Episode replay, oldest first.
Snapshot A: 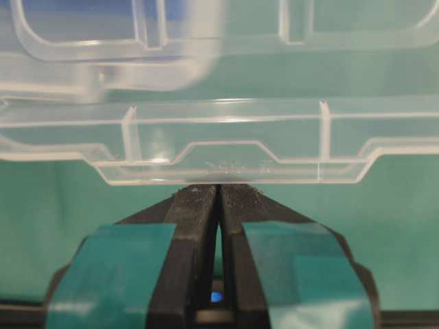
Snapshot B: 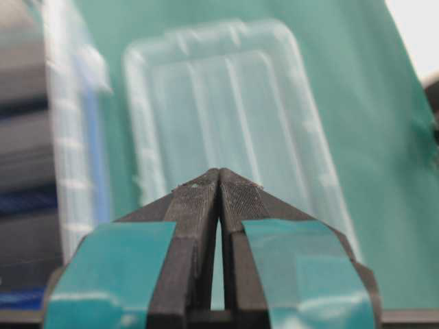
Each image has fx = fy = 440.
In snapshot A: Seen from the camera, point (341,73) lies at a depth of 36.2 cm.
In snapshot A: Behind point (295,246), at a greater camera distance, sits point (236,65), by 27.7 cm.
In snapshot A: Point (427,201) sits 40.6 cm from the camera.
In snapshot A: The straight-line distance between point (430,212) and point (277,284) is 39.4 cm.
